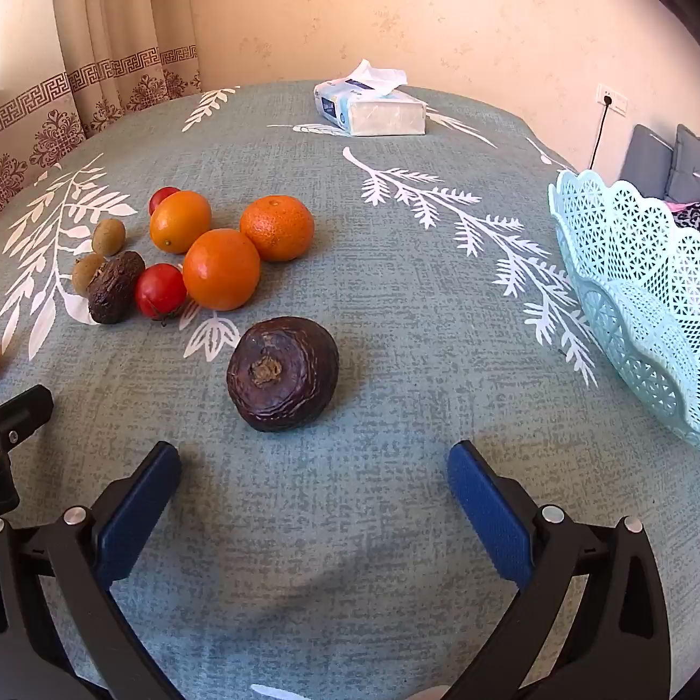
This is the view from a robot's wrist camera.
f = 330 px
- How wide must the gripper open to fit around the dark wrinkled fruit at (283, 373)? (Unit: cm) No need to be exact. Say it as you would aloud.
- Four centimetres.
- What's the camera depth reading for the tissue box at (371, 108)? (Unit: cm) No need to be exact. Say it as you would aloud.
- Twenty-six centimetres.
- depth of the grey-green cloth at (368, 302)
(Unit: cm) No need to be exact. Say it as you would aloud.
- Fifteen centimetres.
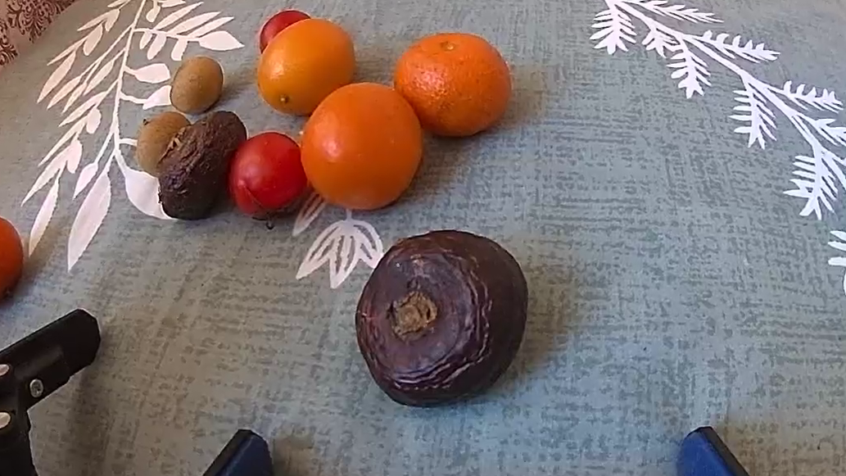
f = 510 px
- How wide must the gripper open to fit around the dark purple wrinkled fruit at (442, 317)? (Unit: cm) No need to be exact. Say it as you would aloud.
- Four centimetres.
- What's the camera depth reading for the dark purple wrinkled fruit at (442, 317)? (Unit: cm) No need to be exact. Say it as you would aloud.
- Eleven centimetres.
